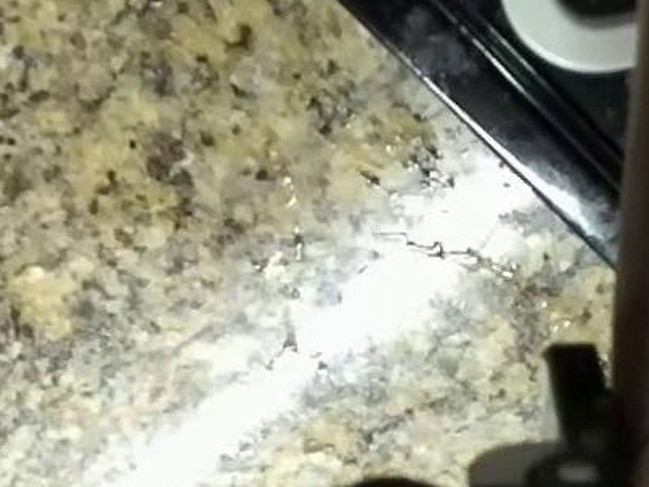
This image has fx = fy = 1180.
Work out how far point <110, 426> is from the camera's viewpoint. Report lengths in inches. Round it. About 18 in
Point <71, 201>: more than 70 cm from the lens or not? No
